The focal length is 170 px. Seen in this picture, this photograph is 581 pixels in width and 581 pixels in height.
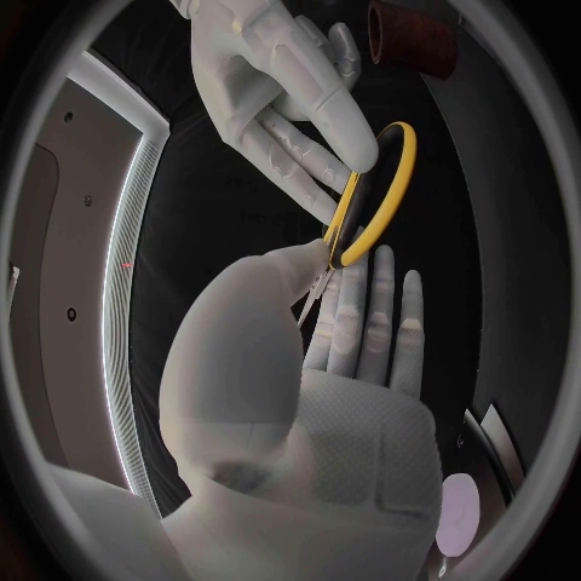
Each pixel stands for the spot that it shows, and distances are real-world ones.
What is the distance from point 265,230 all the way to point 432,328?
594 mm

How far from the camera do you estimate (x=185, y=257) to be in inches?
26.87

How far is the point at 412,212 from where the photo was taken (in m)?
0.414

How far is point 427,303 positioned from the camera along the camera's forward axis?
0.382m

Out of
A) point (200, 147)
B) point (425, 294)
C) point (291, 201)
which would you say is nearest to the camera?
point (425, 294)

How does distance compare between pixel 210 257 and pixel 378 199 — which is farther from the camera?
pixel 210 257

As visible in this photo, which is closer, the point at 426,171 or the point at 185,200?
the point at 426,171

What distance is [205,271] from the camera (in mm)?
634

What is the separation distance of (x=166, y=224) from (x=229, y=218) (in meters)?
0.509

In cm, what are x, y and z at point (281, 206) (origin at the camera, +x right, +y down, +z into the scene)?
(-3.9, -23.5, 54.5)

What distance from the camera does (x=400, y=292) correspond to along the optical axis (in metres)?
0.419

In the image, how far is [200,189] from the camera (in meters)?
0.702

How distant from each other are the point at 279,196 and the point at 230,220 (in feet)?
0.703

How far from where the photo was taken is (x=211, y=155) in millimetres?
711

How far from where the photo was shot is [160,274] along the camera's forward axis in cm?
73.8

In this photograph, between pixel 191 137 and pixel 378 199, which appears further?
pixel 191 137

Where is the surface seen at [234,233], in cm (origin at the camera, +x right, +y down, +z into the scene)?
(-22.6, -17.9, 60.0)

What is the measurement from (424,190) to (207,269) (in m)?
0.845

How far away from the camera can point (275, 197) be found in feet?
1.826

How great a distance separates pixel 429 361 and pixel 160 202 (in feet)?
4.903

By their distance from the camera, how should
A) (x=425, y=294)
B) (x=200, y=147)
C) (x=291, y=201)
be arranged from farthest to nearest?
(x=200, y=147) > (x=291, y=201) > (x=425, y=294)

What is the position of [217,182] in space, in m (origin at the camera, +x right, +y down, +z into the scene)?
(-0.356, -0.410, 0.668)

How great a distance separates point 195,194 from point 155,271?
1.404 feet
